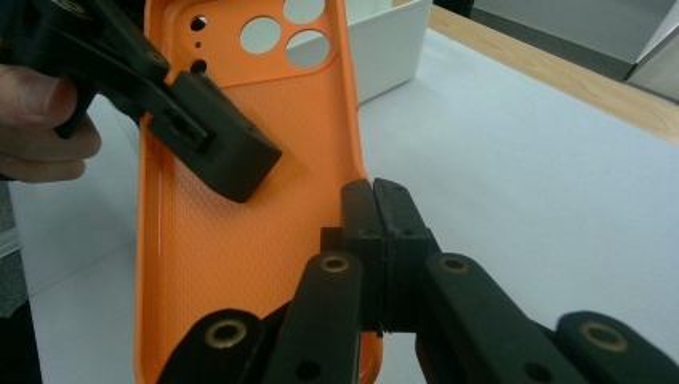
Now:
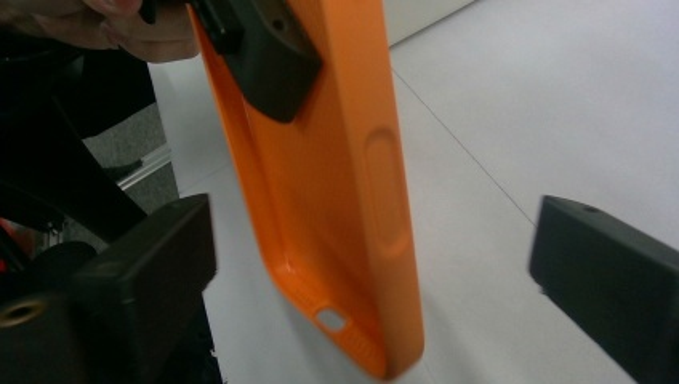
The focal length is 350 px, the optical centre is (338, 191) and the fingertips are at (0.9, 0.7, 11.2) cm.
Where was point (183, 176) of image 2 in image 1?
[38, 278]
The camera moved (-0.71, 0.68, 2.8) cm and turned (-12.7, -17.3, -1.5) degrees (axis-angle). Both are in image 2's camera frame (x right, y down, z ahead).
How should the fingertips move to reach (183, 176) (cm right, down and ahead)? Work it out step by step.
Match in image 1: (38, 278)
Lens distortion: small
Corrected for the turn = (38, 278) rotated by (12.7, 17.3, 1.5) degrees = (191, 185)
Parallax in y = 185 − 176 = 9 px, too small to triangulate
Depth by eye ≈ 28.7 cm
Right of the camera = (x − centre x) × depth ÷ focal length = (183 − 338) × 28.7 ÷ 350 = -12.7 cm
Down from the camera = (y − centre y) × depth ÷ focal length = (176 − 191) × 28.7 ÷ 350 = -1.2 cm
From the fingertips = (right, down, depth) − fingertips = (-12.7, -1.2, 28.7) − (0.9, 0.7, 11.2) = (-13.6, -1.9, 17.5) cm
Between the fingers? no
